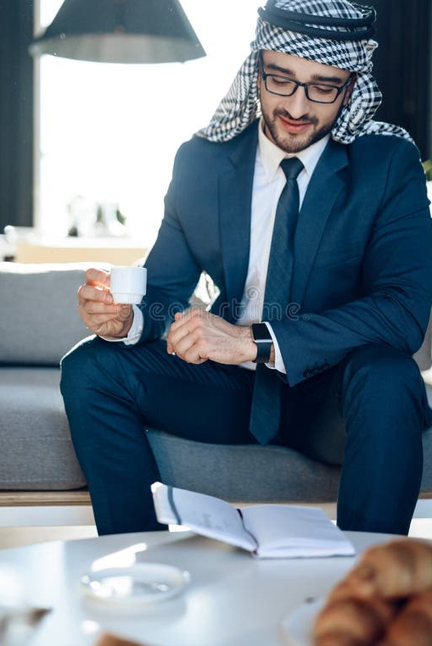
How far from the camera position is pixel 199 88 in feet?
21.1

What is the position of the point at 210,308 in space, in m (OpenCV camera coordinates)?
(-0.01, -0.03, 1.87)

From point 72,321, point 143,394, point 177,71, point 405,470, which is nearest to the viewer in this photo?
point 405,470

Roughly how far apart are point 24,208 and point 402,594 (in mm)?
6319

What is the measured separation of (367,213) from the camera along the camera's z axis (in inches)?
67.4

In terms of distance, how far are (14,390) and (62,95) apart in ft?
16.7

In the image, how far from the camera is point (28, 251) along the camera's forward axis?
2.99m

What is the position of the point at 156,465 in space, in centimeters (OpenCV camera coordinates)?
(-11, 26, 166)

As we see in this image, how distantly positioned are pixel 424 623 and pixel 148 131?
6.00 metres

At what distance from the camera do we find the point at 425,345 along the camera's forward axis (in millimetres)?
2134

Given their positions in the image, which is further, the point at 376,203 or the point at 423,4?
the point at 423,4

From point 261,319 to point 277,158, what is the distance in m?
0.33

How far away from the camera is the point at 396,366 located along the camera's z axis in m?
1.44

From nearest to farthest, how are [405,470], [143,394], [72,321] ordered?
[405,470]
[143,394]
[72,321]

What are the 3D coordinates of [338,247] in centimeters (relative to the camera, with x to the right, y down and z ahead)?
(23, -14, 173)

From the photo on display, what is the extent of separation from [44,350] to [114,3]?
3.92ft

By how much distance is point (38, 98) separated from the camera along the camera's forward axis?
6.69 meters

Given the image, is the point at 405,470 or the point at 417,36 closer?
the point at 405,470

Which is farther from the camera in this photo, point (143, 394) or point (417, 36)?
point (417, 36)

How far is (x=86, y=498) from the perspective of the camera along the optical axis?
1.77 m

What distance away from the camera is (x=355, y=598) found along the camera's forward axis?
0.72 metres

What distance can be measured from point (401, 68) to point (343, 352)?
5.46 metres

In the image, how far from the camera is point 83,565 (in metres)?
0.93
